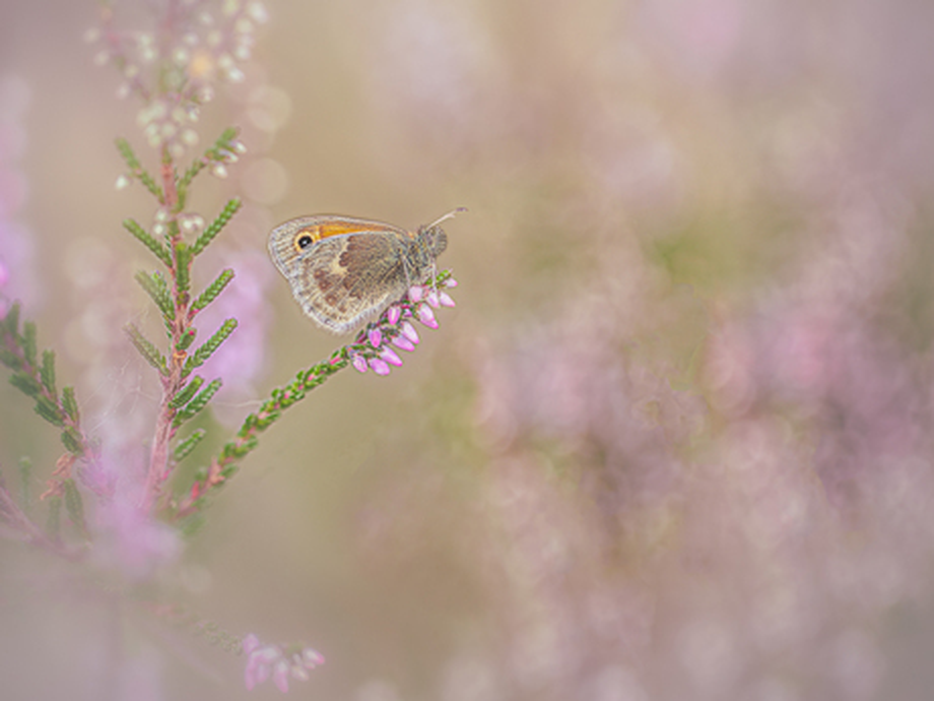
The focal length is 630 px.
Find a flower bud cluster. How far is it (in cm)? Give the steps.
Location: (398, 328)
Opposite edges: (356, 368), (453, 279)
Size in pixels = √((453 − 356)² + (368 − 279)²) = 132 px
Physical size ≈ 1.4 cm
Depth = focal length × physical size ÷ size in pixels = 630 × 1.4 ÷ 132 = 6.7 cm
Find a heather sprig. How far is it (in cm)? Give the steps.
Location: (317, 376)
Opposite edges: (169, 506), (453, 279)
Size in pixels = √((453 − 169)² + (506 − 279)²) = 364 px
Physical size ≈ 3.7 cm
Depth = focal length × physical size ÷ size in pixels = 630 × 3.7 ÷ 364 = 6.4 cm
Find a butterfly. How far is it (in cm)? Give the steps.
Location: (352, 265)
Opposite edges: (279, 271), (445, 248)
Size in pixels = √((445 − 279)² + (271 − 248)²) = 168 px
Physical size ≈ 2.1 cm
Depth = focal length × physical size ÷ size in pixels = 630 × 2.1 ÷ 168 = 7.9 cm
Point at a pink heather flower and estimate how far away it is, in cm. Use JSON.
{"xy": [277, 663], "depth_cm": 7.0}
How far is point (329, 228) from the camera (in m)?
0.078
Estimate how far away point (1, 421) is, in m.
0.085
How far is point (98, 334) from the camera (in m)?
0.081
